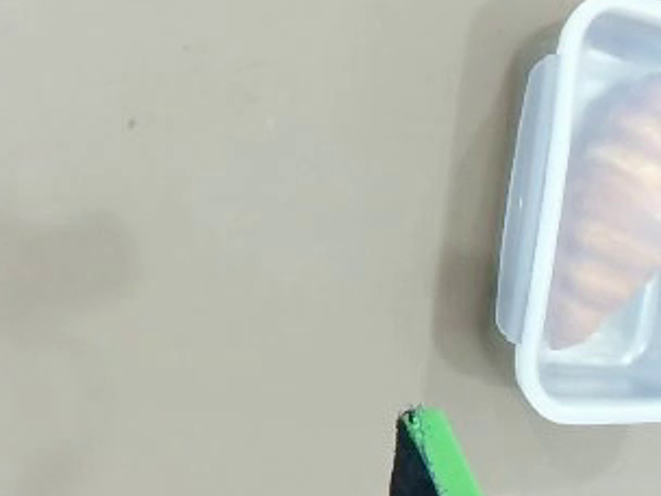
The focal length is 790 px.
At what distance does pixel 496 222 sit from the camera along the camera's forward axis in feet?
1.269

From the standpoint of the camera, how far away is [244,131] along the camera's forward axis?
1.131 feet

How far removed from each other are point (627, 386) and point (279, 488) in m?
0.196

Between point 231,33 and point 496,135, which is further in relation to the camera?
point 496,135

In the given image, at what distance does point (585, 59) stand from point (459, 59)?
0.073m

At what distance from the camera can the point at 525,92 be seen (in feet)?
1.248

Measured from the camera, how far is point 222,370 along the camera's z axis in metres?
0.359

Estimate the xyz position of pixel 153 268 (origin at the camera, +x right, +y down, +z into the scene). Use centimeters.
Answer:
(-7.8, 0.9, 34.3)

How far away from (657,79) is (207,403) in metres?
0.289

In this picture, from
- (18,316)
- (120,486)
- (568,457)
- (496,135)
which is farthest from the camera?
(568,457)

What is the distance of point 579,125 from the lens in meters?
0.389

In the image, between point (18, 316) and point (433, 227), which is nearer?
point (18, 316)

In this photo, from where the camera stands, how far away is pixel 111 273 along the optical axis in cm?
33.8

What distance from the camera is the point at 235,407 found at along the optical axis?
1.194 ft

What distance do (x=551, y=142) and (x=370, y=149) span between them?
0.083 m

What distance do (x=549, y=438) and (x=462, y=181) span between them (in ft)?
0.497

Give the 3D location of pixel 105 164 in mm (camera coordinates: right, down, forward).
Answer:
(-97, -36, 330)

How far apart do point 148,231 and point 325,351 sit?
0.100 meters

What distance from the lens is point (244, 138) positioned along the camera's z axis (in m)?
0.345

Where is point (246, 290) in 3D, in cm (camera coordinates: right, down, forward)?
(-3.8, 1.9, 35.6)

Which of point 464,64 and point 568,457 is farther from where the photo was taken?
point 568,457

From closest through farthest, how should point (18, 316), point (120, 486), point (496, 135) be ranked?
1. point (18, 316)
2. point (120, 486)
3. point (496, 135)

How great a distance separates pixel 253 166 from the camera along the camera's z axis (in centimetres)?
34.8
